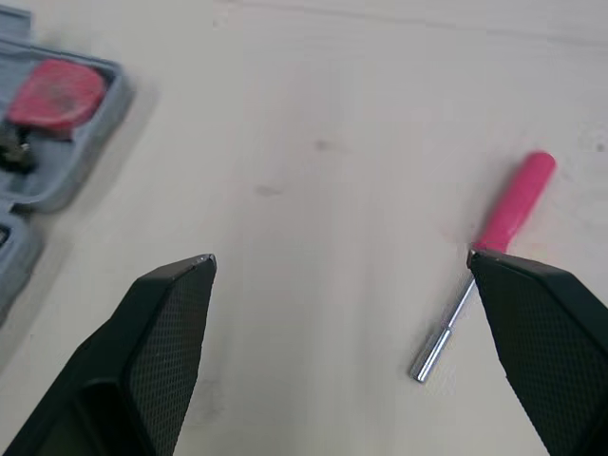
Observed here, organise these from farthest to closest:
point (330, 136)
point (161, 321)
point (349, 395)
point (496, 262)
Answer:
point (330, 136) → point (349, 395) → point (496, 262) → point (161, 321)

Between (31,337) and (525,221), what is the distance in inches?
12.21

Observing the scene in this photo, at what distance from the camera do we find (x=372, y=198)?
0.838 ft

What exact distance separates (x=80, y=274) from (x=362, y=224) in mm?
178

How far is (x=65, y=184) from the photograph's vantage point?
23.7 centimetres

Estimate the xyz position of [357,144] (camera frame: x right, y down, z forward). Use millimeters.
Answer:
(38, -66, 277)

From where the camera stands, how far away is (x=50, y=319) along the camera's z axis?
0.211 m

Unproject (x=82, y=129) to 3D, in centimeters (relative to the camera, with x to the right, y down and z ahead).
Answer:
(-15.5, -7.2, 25.4)

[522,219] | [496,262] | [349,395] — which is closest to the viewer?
[496,262]

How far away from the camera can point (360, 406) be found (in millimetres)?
194

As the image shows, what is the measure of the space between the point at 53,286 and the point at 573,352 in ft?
0.825

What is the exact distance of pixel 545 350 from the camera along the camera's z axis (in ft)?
0.230

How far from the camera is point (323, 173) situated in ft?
0.867

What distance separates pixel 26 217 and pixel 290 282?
0.174 m

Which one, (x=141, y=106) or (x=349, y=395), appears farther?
(x=141, y=106)

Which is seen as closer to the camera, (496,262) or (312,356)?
(496,262)

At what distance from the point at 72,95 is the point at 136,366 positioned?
273mm

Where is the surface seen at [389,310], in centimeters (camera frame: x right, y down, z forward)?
(4.9, 4.5, 21.9)

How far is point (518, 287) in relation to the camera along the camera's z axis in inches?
3.11

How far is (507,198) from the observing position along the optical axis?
9.51 inches

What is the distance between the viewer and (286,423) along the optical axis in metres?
0.188

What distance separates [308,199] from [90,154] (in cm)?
15.2

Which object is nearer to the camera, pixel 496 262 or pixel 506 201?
pixel 496 262
